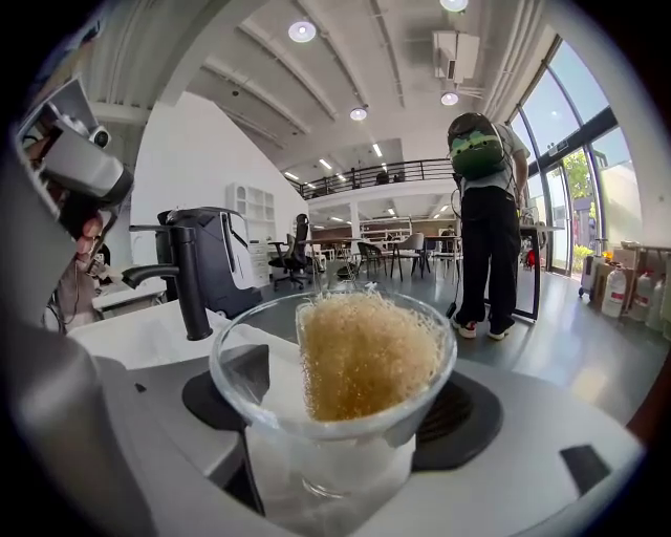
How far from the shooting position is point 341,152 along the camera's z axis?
20.620ft

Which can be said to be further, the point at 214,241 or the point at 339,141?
the point at 339,141

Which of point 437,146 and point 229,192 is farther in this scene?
point 437,146

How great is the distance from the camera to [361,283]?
8.135 feet

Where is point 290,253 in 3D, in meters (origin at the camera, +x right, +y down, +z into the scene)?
(-0.674, -0.281, 2.260)

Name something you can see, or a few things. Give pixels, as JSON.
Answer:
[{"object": "tan sponge", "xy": [361, 352]}, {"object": "glass cup", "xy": [333, 446]}]

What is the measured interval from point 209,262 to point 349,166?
8238mm

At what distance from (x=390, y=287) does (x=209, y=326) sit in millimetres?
2171

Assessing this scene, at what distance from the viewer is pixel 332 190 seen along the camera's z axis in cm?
639.3

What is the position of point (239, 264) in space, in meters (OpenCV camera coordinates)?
(-0.953, -0.075, 1.408)

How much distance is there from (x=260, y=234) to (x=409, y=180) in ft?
16.66

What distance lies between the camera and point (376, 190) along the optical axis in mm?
5283

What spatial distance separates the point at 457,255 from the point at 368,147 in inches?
261.31

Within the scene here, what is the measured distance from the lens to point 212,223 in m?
1.13

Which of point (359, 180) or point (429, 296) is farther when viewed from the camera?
point (359, 180)

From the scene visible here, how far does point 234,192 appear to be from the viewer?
2.29 meters

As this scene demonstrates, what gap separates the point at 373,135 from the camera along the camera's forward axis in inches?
198.06

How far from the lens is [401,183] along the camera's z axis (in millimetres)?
4876
